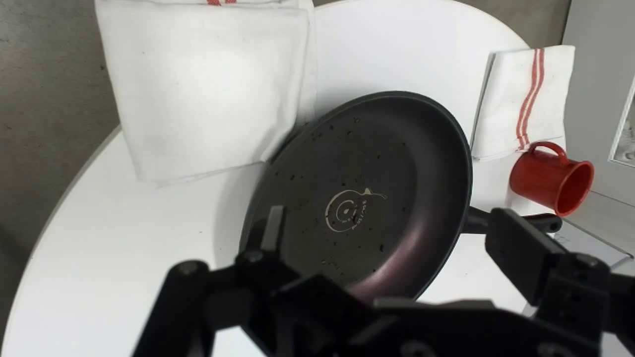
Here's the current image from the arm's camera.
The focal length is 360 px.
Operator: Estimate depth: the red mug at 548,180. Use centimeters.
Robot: Somewhere near 55.4 cm.
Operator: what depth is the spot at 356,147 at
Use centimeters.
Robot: The camera is 41.7 cm from the spot at 356,147.
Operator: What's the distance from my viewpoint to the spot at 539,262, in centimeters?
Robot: It's about 12.8 cm away.
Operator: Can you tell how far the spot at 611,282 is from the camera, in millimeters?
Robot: The camera is 115 mm from the spot at 611,282.
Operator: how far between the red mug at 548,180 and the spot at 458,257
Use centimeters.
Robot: approx 18.2 cm
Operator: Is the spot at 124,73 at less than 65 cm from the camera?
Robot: Yep
